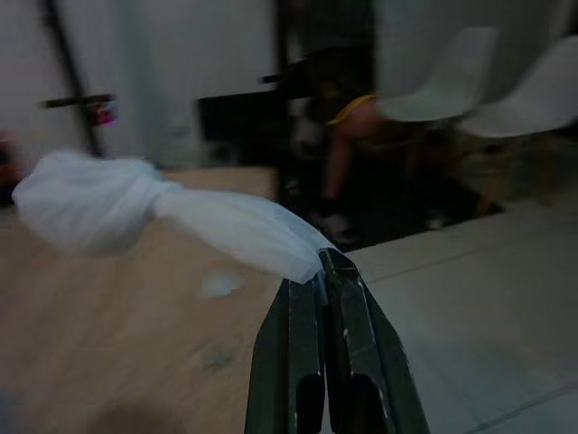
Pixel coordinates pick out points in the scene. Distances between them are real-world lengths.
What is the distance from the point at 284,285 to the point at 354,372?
0.025 metres

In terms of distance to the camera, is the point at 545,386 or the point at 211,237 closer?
the point at 211,237

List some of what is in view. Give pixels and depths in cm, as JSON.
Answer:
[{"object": "crumpled white plastic bag", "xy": [136, 212], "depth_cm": 12.7}]

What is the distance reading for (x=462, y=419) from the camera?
2.801 ft

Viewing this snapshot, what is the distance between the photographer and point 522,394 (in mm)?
884

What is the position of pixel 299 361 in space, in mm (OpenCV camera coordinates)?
(1, 27, 68)

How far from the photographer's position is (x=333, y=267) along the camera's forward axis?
0.293ft

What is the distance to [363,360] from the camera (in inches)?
2.65

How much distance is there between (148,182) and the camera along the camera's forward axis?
0.431ft

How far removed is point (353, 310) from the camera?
0.255 ft

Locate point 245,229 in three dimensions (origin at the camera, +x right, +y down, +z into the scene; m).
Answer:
(-0.012, 0.004, 0.096)

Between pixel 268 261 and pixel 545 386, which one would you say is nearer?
pixel 268 261

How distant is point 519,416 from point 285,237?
1031mm

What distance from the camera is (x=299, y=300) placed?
80 millimetres

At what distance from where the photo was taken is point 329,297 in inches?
3.25
